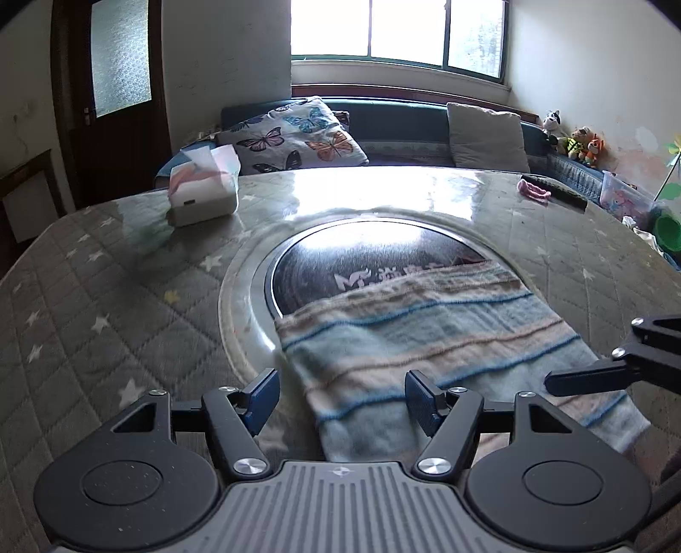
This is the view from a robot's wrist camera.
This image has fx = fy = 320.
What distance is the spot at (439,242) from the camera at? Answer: 35 cm
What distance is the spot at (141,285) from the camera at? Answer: 27 cm
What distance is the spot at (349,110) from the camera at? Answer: 160 cm
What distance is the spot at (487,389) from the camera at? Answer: 16 cm
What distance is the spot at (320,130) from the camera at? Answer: 141 cm
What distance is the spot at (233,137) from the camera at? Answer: 133 cm
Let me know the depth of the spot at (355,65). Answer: 198 cm
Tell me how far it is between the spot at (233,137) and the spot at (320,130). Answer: 43 cm
